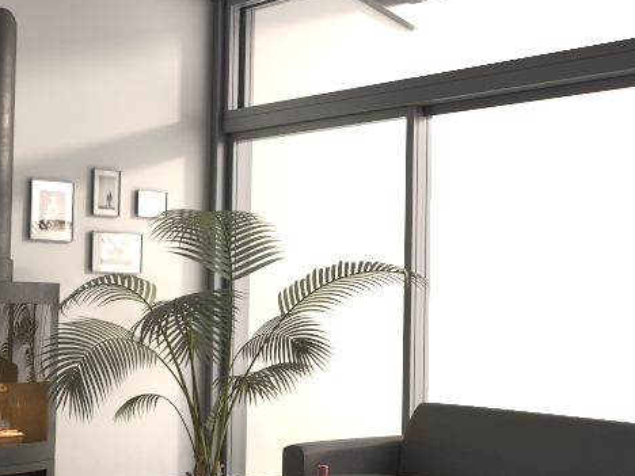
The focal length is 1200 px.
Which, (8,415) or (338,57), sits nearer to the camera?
(8,415)

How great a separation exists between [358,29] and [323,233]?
149 cm

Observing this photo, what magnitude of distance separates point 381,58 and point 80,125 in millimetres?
2607

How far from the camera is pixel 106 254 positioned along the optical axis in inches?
277

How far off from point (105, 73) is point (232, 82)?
0.87 metres

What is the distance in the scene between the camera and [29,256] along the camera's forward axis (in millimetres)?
6698

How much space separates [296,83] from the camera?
8.13 m

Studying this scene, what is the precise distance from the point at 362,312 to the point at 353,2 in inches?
85.8

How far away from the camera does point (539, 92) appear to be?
5956 mm

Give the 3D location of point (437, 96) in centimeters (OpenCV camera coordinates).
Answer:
(61, -72, 626)

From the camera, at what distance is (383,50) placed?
8.71 metres

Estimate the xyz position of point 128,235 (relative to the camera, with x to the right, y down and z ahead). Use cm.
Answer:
(-114, -2, 715)

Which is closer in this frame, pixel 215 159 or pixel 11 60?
pixel 11 60

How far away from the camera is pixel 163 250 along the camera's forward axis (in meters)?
7.34

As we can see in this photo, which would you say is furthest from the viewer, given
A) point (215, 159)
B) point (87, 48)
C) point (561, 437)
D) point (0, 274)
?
point (215, 159)

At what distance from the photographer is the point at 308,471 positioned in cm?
526

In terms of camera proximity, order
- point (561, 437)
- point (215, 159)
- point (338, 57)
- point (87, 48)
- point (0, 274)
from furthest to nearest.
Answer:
point (338, 57), point (215, 159), point (87, 48), point (0, 274), point (561, 437)

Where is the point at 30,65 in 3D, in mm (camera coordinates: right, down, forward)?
(-1633, -984, 6739)

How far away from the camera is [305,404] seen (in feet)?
26.6

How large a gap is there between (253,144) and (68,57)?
1.46m

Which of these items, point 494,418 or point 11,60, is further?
point 11,60

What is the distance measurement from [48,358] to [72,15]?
2.28 meters

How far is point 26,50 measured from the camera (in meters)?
6.73
